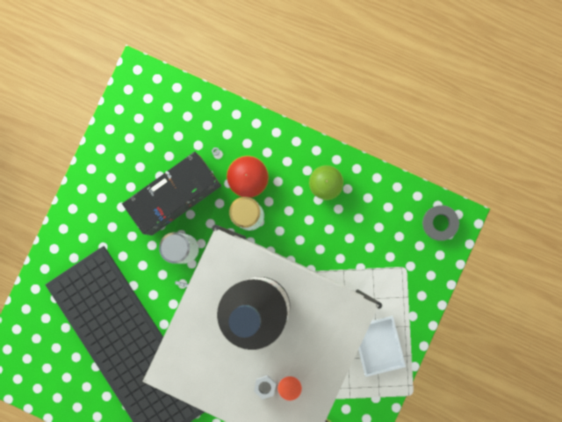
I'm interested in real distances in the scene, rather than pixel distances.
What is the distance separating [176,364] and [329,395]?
201 mm

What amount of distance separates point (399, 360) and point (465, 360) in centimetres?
78.7

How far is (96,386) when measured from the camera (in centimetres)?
171.2

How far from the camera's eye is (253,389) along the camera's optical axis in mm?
1186

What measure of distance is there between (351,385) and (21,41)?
4.581ft

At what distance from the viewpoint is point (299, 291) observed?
3.908ft

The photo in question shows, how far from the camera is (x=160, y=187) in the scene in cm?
162.8

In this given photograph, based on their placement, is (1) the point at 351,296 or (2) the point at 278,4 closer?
(1) the point at 351,296

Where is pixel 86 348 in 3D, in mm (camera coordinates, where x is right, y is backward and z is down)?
(-357, -1703, 252)

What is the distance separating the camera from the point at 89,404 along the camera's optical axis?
1.711 m

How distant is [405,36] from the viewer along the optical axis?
8.124 feet

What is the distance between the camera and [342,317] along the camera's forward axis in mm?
1188

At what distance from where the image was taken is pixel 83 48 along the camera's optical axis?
2.501 m

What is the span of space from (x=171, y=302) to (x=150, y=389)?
16.1cm

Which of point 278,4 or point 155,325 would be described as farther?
point 278,4

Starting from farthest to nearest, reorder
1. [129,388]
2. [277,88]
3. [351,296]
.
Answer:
[277,88], [129,388], [351,296]

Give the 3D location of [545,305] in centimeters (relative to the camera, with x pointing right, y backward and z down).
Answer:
(69.3, -242.7, 24.7)
